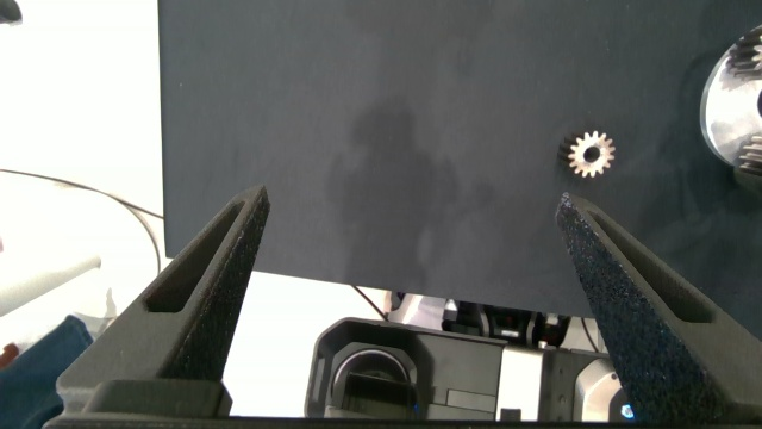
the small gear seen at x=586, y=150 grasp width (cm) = 4.5
